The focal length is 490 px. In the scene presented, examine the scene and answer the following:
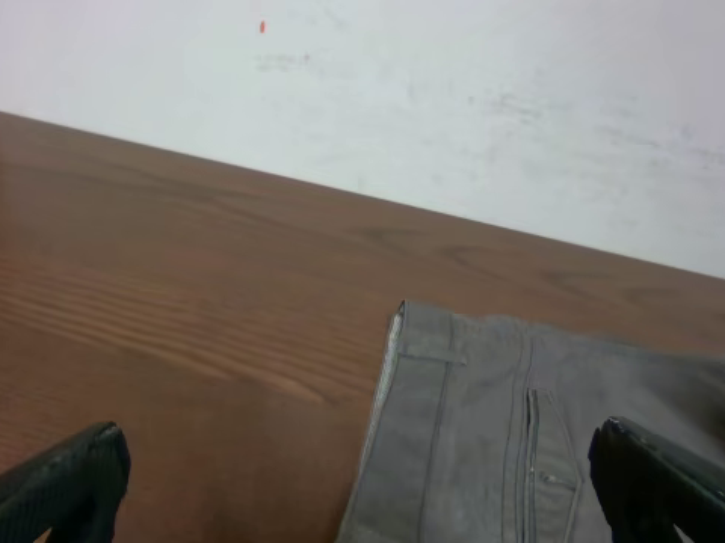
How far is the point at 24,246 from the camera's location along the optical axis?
0.396 metres

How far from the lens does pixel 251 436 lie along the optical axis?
0.287 metres

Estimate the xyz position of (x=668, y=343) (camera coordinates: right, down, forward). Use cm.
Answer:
(28.9, 6.8, 46.1)

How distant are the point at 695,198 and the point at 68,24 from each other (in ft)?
2.425

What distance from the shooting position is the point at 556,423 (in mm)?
338

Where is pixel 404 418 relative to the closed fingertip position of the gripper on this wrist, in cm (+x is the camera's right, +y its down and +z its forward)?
(2.8, 6.2, 22.5)

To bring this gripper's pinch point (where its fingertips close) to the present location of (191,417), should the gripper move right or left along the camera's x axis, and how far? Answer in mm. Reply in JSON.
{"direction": "left", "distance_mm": 101}

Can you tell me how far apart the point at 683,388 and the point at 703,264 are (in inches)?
10.92

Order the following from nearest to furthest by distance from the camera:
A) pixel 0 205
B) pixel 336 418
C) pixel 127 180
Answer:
1. pixel 336 418
2. pixel 0 205
3. pixel 127 180

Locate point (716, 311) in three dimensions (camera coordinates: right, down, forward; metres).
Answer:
(0.389, 0.044, 0.534)

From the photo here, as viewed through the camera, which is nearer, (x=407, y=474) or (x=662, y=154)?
(x=407, y=474)

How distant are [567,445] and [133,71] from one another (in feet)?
1.903

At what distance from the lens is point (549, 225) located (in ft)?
1.966

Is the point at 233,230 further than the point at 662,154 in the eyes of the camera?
No

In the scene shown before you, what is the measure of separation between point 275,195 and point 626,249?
16.99 inches

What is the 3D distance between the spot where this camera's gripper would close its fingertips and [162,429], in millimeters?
223

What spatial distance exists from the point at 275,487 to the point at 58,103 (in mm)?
562

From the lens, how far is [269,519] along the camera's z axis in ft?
0.809

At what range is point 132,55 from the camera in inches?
21.73

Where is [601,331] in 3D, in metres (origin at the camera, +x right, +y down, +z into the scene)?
(0.223, 0.056, 0.456)

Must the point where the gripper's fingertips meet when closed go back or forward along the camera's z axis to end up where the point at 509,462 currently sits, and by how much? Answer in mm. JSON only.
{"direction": "forward", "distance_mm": 208}

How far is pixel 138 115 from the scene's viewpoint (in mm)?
587

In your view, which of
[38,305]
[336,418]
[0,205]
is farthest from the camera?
[0,205]

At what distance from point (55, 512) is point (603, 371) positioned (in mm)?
407

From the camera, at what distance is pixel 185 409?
0.962 feet

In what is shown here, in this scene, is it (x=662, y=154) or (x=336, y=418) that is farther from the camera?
(x=662, y=154)

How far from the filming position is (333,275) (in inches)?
17.59
